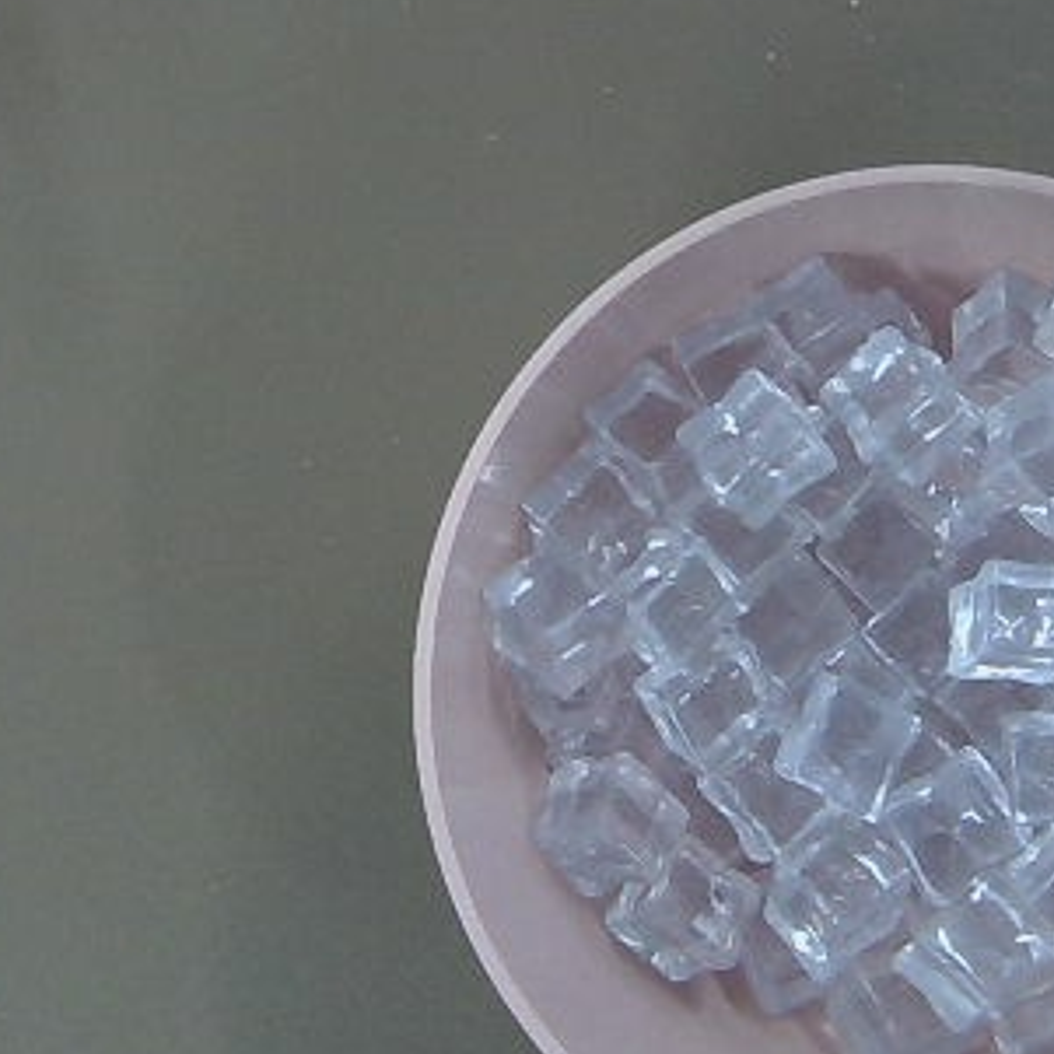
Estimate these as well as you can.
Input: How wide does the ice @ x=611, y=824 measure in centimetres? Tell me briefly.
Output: About 3.0 centimeters, judging by the image.
